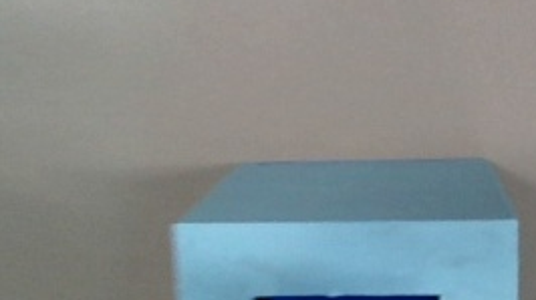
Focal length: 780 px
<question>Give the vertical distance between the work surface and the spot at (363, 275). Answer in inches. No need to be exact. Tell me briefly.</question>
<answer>It's 3 in up.</answer>
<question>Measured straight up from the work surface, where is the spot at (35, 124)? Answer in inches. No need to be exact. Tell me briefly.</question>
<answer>Its height is 0 in.</answer>
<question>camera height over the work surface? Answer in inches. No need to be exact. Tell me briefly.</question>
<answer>It's 11 in up.</answer>
